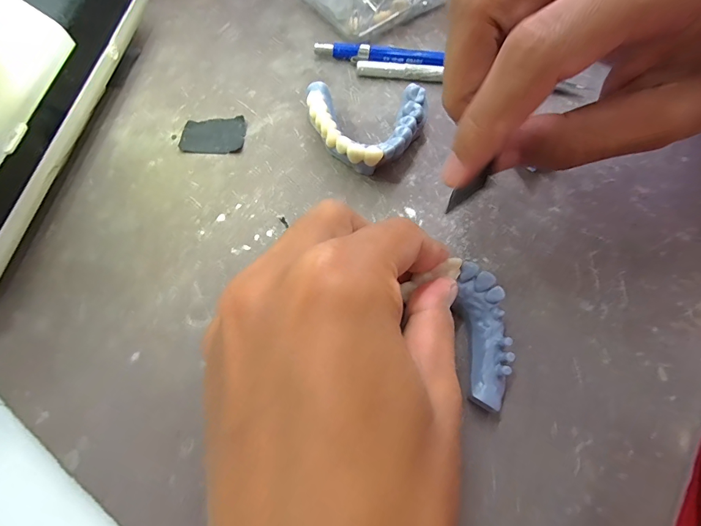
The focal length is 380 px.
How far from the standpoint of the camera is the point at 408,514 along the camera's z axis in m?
0.079

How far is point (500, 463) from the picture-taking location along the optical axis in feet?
0.498

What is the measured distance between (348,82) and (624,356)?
0.203 metres

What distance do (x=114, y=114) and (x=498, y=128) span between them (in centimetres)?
20.4

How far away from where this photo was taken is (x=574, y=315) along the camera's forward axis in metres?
0.176

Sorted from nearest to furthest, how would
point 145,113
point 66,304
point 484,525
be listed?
point 484,525
point 66,304
point 145,113

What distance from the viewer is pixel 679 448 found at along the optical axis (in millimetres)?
155

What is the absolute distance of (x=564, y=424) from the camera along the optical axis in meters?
0.157

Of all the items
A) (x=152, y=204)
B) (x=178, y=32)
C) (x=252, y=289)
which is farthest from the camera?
(x=178, y=32)

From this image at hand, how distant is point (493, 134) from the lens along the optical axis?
116mm

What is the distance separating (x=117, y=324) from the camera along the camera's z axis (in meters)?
0.164

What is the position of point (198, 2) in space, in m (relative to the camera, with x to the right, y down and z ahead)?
(-0.100, -0.171, 0.249)

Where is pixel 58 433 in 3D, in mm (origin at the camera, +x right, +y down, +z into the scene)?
(-111, 65, 144)

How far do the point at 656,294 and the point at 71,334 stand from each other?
267 millimetres

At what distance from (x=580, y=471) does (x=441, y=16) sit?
0.897 feet

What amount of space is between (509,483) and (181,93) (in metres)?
0.253

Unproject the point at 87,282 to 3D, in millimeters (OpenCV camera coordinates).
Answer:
(-119, 9, 171)

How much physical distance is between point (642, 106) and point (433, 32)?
163 mm

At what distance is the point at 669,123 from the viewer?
126mm

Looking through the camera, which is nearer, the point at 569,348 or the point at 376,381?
the point at 376,381

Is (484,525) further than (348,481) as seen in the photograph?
Yes

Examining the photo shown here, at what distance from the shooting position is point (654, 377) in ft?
0.547

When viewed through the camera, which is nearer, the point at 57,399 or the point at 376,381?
the point at 376,381
